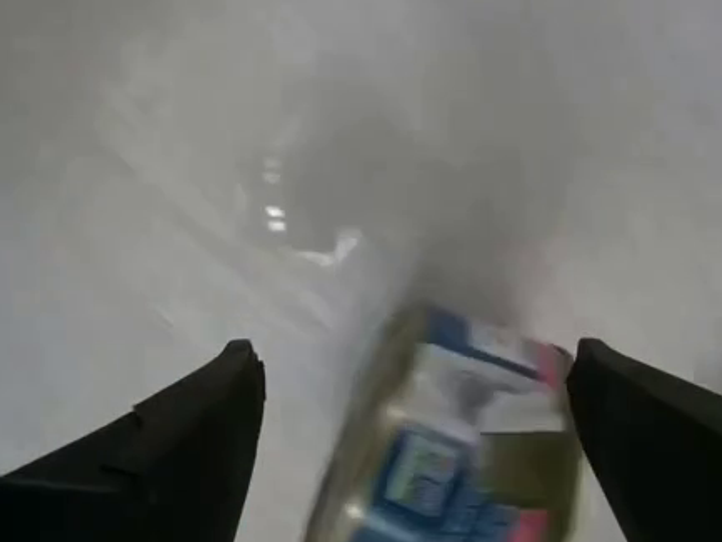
[request] Which of these two is further from the camera: the surface at column 357, row 2, the surface at column 80, row 447? Tell me briefly.
[reply] The surface at column 357, row 2 is farther.
[request] In three-dimensional space, how far apart are the surface at column 632, row 85 and the surface at column 597, row 179? Tell me briefly.
[reply] Close to 1.1 inches.
[request] Depth of the surface at column 597, row 179 from the viewer? Tell me briefly.
[reply] About 6.5 inches from the camera.
[request] Give the depth of the surface at column 185, row 167 relative to the camera. Tell me briefly.
[reply] It's about 6.6 inches away.
[request] Give the depth of the surface at column 4, row 80 relative to the camera. Tell me briefly.
[reply] Its depth is about 6.3 inches.
